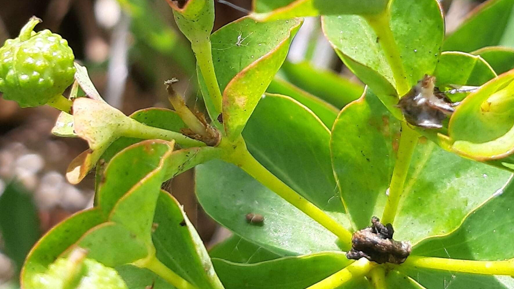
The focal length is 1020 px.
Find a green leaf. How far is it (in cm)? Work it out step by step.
Pixel: (422, 182)
Edge pixels: (331, 141), (473, 208)
Size in the image = sqrt((473 - 331)**2 + (208 - 141)**2) = 157 px
Physical size ~ 1.0 cm
Distance from the camera = focal length * physical size / size in the image = 1020 * 1.0 / 157 = 6.5 cm
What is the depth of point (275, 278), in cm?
6.6
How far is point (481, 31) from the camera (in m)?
0.085
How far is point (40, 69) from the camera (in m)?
0.056
